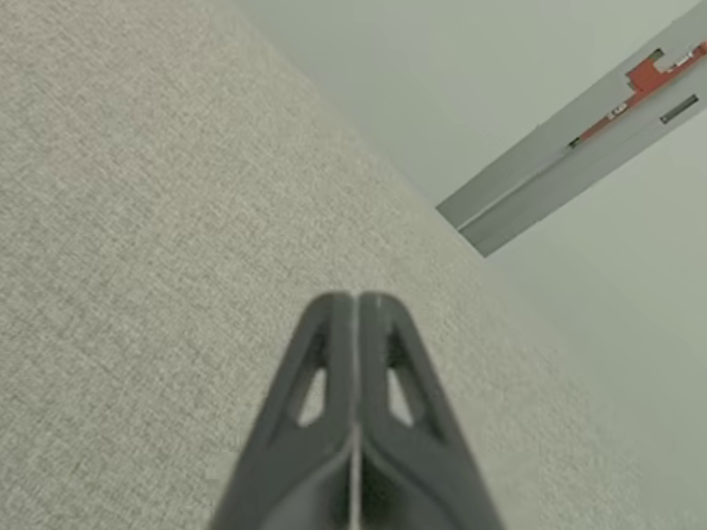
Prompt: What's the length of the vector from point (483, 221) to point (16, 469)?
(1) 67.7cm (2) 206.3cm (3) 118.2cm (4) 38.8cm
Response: 1

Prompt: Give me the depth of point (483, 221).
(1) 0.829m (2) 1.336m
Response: 1

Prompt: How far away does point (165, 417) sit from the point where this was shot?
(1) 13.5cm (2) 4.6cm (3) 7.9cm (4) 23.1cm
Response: 4

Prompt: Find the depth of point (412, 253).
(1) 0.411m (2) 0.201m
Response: 1

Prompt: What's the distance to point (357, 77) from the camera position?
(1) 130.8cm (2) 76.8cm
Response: 2

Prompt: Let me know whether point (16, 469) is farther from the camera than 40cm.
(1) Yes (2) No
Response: 2

